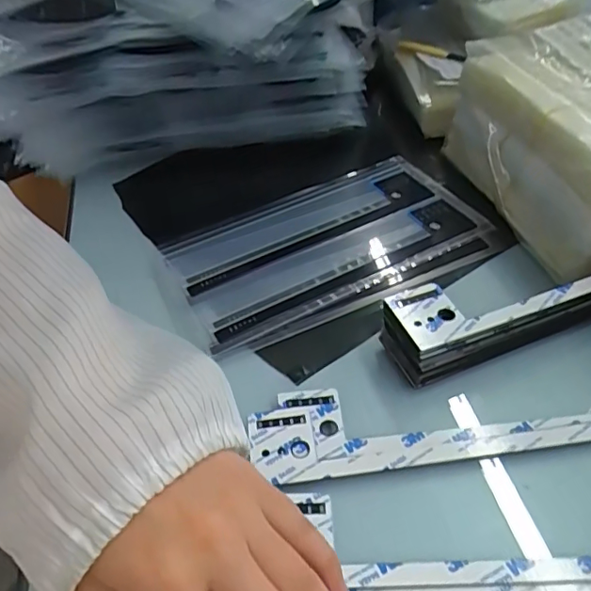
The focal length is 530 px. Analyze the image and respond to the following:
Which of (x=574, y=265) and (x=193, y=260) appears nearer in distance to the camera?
(x=574, y=265)

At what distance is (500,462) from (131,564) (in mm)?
192

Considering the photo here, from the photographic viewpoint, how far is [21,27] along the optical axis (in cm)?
41.9

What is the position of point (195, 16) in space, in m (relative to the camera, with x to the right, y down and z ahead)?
(-0.074, -0.205, 0.386)

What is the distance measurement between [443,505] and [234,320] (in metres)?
0.170

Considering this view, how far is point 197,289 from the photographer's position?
0.378 metres

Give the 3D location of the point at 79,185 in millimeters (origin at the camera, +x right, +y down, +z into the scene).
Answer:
(-202, -103, 492)

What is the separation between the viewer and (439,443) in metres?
0.287

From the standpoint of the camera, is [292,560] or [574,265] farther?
[574,265]

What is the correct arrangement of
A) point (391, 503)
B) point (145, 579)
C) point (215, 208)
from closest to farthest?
point (145, 579), point (391, 503), point (215, 208)

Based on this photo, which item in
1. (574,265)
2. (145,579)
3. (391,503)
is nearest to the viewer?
(145,579)

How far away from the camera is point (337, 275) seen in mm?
380

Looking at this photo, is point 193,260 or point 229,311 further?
point 193,260

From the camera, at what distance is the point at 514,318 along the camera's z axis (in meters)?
0.307

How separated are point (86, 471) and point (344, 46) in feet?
1.244

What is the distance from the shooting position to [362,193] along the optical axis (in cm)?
45.1

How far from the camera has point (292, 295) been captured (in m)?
0.367

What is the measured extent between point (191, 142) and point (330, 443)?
1.085ft

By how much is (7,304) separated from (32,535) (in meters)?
0.108

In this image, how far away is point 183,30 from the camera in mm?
392

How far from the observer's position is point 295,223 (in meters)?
0.423

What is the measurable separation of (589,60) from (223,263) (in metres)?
0.305

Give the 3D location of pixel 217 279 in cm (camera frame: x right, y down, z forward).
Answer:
(-5.7, -1.1, 38.5)
